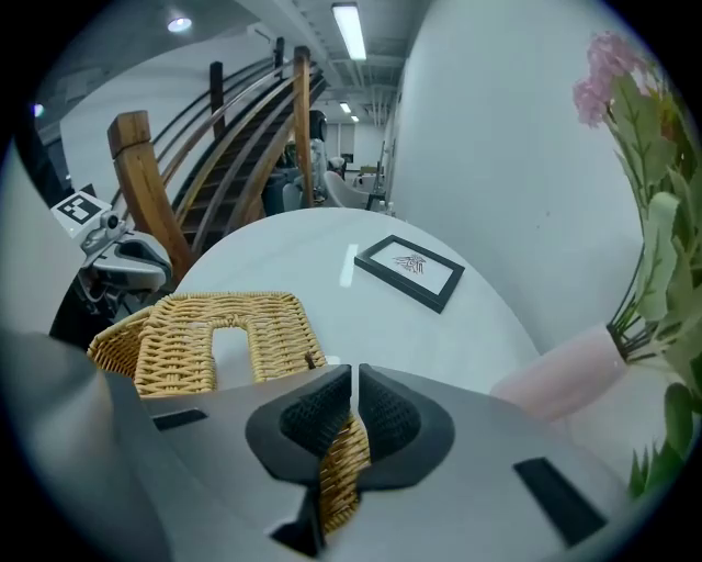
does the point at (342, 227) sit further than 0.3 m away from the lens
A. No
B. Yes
B.
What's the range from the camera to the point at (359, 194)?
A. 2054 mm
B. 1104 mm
B.
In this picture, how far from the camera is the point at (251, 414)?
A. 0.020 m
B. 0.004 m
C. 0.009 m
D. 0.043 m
D.
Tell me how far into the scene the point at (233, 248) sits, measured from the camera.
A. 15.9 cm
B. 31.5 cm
B.
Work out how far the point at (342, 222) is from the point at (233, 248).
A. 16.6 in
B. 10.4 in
B.
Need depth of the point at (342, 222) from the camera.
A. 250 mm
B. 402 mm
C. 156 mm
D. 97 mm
B.
